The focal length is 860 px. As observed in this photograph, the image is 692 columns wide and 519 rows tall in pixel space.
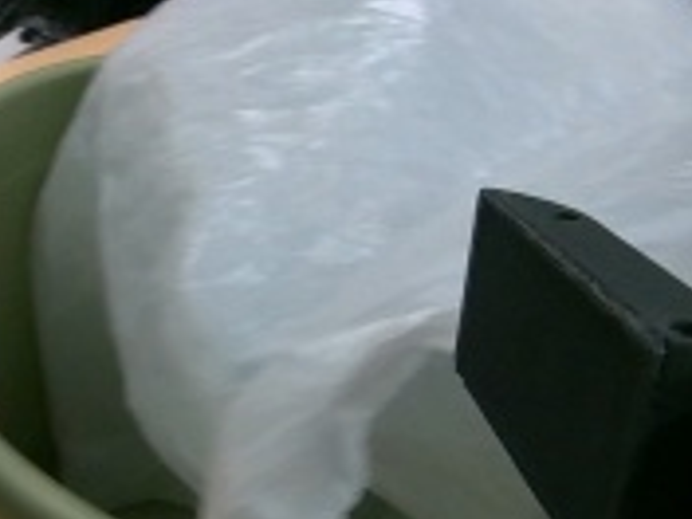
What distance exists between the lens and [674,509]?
3.45 inches

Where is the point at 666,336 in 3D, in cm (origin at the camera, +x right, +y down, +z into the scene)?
(2.8, 0.7, 8.2)

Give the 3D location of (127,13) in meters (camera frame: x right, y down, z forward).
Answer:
(-0.450, -0.507, 1.716)

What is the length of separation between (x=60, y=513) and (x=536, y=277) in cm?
9.7

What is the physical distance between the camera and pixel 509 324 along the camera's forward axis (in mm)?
107

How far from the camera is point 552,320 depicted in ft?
0.321

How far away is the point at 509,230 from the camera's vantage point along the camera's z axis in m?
0.107

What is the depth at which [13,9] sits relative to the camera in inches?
75.90

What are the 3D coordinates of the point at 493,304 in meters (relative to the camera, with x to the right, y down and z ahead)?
(0.017, 0.006, 0.111)

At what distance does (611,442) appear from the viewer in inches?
3.46

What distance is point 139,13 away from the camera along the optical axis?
172.6cm

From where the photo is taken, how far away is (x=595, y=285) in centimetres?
9.1

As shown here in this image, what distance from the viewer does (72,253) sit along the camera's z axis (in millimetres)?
244
